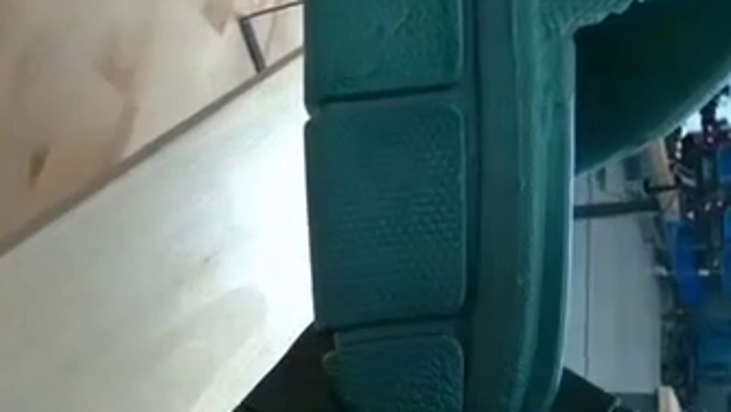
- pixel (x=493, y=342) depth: 3.0 inches
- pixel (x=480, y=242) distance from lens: 3.0 inches
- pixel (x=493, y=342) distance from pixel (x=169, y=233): 7.0 inches
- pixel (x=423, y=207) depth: 3.0 inches
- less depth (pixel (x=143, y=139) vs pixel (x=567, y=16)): Pixel (x=567, y=16)
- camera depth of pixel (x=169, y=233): 9.3 inches
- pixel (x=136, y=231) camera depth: 8.8 inches
